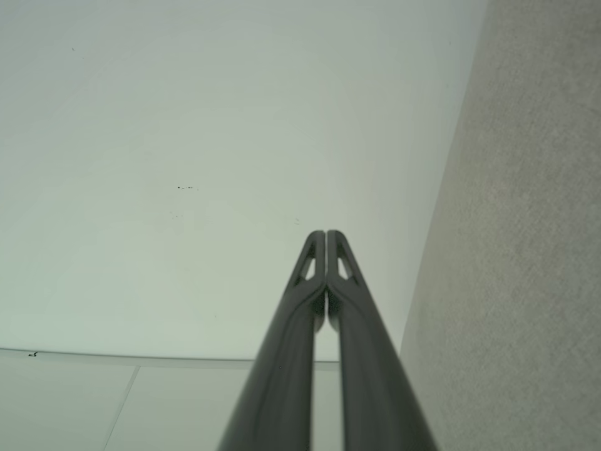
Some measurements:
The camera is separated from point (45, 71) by 45.8 cm.
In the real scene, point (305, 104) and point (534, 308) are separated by 37.9 cm, point to point.
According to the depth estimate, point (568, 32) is 15.7 cm from the camera.
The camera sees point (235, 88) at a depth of 44.2 cm.
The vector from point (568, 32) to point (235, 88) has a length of 38.8 cm.
